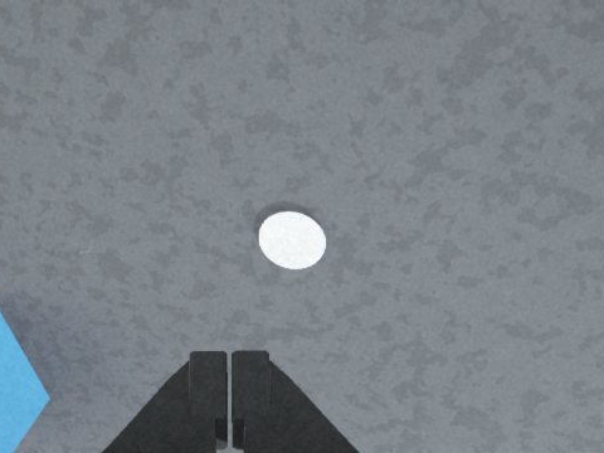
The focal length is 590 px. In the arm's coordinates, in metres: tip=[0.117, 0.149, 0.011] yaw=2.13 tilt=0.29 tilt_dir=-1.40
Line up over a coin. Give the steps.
Coin: at (292, 238)
Going straight down, the gripper lands at: (286, 213)
Offset right in the picture ≈ 0.003 m
Offset up in the picture ≈ -0.009 m
Picture right, in the arm's axes = (cos(yaw), sin(yaw)) = (cos(2.13), sin(2.13)) = (-0.531, 0.848)
Picture up, in the arm's axes = (-sin(yaw), cos(yaw)) = (-0.848, -0.531)
Move = offset right * picture right + offset up * picture up = 0.003 * (-0.531, 0.848) + (-0.009) * (-0.848, -0.531) = (0.006, 0.007) m
New position = tip + move = (0.117, 0.149) + (0.006, 0.007) = (0.123, 0.156) m
Distance to move = sqrt(0.006^2 + 0.007^2) = 0.009 m
Lined up before the move (within 0.02 m)? 0.009 < 0.02, so yes
